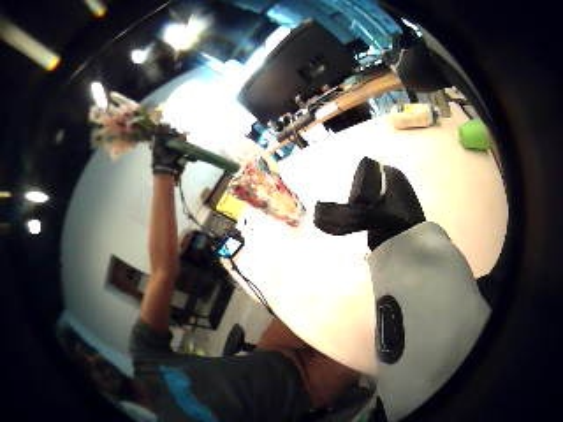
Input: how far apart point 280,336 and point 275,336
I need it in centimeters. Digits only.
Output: 2.3
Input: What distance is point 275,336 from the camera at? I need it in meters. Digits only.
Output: 0.408
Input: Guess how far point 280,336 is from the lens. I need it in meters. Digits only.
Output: 0.399
